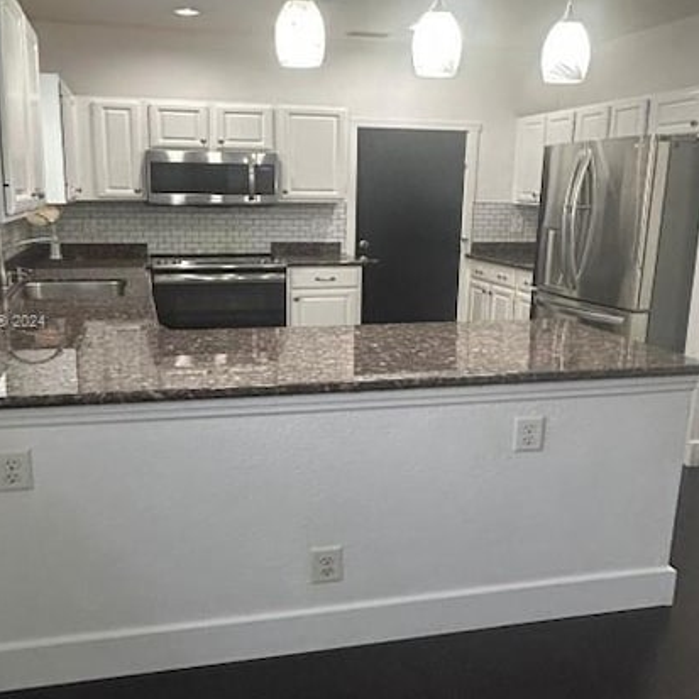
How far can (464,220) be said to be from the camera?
231 inches

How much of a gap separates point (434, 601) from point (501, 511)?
0.35 m

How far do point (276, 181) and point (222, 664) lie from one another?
360cm

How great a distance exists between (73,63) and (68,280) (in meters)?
1.90

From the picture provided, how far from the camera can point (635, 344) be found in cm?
252

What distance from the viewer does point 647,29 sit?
4.63m

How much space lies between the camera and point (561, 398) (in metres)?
2.21

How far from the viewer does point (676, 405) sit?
7.61 ft

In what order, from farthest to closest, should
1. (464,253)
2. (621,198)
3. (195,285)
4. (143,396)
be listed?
(464,253)
(195,285)
(621,198)
(143,396)

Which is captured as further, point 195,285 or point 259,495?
point 195,285

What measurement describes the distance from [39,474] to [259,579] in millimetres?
680

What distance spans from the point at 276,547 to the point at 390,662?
48cm

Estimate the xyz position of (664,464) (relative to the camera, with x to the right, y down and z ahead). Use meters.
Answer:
(1.04, 0.38, 2.37)

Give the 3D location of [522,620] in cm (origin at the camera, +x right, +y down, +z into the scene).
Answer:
(56, 87, 235)

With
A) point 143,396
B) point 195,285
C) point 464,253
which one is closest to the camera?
point 143,396

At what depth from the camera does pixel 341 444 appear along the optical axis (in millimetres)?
2071

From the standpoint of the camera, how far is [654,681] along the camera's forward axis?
209 centimetres

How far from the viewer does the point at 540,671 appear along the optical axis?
2.13 metres

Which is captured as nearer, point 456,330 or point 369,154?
point 456,330

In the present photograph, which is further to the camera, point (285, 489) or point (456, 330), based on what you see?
point (456, 330)

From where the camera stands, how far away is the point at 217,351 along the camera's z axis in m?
2.26

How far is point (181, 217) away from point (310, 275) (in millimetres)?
1102

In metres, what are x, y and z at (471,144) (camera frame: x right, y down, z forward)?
(0.98, -1.66, 5.75)
